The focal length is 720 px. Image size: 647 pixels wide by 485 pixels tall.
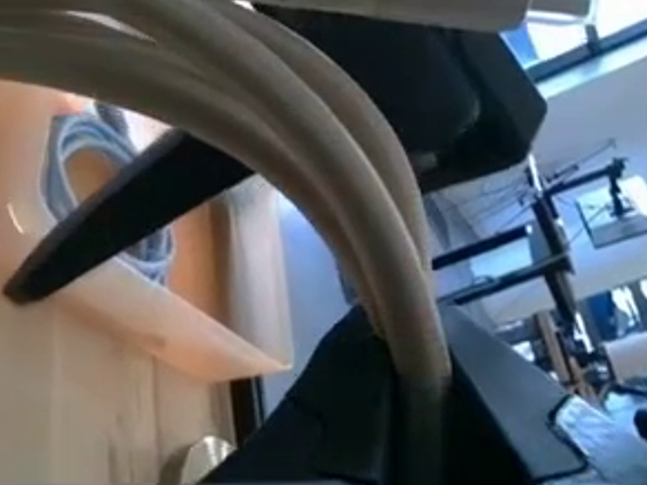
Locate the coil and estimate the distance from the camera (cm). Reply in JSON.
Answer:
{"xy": [404, 342], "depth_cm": 8.4}

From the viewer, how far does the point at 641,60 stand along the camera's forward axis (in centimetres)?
446.7

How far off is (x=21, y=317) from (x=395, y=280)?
0.380 metres

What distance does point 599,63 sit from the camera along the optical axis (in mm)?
4568

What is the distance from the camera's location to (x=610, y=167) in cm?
338.9

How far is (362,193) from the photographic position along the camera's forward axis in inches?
3.33

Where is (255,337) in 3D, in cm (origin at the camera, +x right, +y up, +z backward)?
(-5.2, -7.3, -56.1)

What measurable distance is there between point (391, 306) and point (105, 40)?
4.6 cm

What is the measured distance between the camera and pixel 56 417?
413 mm

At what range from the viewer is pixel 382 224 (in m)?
0.084

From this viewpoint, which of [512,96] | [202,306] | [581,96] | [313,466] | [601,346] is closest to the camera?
[313,466]

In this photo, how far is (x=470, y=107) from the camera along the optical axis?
0.456ft

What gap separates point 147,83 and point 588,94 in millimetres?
4957

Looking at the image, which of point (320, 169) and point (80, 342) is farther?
point (80, 342)

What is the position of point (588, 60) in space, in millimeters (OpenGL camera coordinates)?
(1761, 1207, -4630)

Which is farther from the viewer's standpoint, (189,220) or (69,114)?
(189,220)

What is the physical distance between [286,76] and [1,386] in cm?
35.9

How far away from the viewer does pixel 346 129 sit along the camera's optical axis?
92 millimetres
